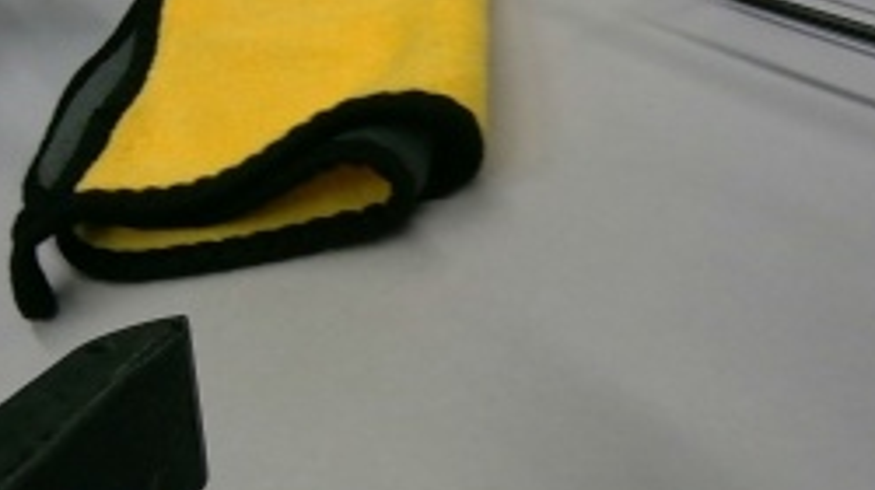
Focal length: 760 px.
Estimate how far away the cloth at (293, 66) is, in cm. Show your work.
Actual span ≈ 15.7 cm
Endpoints: (50, 125), (489, 19)
Span in the image = √((489 − 50)² + (125 − 19)²) = 452 px
Distance from the camera = focal length × actual span ÷ span in the image = 760 × 15.7 ÷ 452 = 26.4 cm
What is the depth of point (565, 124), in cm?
24.0
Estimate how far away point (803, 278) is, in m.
0.186
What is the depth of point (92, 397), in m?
0.071
